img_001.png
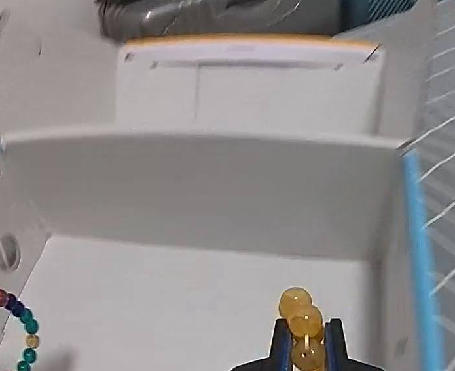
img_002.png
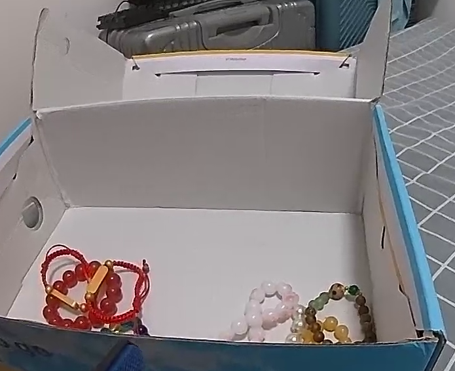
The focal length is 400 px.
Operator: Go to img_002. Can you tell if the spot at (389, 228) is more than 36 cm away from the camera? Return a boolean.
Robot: false
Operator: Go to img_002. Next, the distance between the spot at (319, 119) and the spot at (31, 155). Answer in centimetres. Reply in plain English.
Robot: The Euclidean distance from the spot at (319, 119) to the spot at (31, 155) measures 28.6 cm.
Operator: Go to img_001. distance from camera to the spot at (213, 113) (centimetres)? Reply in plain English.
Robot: Seen from the camera, the spot at (213, 113) lies at a depth of 50.5 cm.
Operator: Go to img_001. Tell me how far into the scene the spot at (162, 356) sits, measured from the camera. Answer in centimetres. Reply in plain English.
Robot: The spot at (162, 356) lies at roughly 28.2 cm from the camera.
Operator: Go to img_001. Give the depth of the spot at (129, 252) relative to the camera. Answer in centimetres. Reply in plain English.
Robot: From where the picture was taken, the spot at (129, 252) is about 36.3 cm away.
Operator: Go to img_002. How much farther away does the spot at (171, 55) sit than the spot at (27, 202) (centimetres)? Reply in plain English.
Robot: Measured from the camera, the spot at (171, 55) sits behind the spot at (27, 202) by 21.4 cm.
